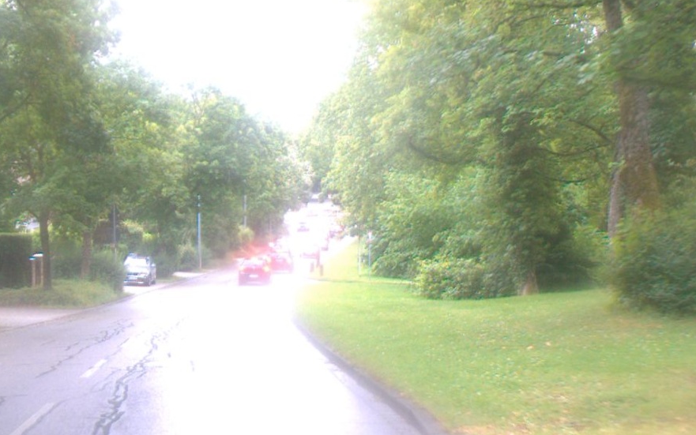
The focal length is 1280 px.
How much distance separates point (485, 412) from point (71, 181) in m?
32.6

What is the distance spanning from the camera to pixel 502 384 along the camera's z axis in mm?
12728

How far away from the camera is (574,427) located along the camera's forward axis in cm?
1096

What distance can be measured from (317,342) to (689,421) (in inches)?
521

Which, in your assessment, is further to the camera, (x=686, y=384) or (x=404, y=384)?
(x=404, y=384)

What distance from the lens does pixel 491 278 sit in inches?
1693

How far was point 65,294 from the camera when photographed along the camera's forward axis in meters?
46.5

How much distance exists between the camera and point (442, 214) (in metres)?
49.0

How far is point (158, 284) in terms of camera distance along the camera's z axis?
72.1 meters

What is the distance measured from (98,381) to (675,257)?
7.57m

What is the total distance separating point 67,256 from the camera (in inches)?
2166

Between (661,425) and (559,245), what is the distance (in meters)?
34.3

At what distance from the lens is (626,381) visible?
12.5 metres

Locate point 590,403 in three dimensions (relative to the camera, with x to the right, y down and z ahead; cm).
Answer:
(217, 160, 1168)

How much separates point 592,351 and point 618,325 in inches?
80.4

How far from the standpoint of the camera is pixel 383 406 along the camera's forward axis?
13193mm

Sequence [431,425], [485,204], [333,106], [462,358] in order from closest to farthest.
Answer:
[431,425] < [462,358] < [485,204] < [333,106]

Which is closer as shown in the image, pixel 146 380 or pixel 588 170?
pixel 146 380

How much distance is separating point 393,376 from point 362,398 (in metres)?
0.69

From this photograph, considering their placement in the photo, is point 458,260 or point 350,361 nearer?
point 350,361

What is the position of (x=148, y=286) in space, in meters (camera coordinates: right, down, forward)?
(-10.89, 3.58, 68.95)

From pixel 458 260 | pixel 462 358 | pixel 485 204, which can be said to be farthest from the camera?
pixel 458 260

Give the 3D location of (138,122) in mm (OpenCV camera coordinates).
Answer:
(-6950, -3014, 42049)
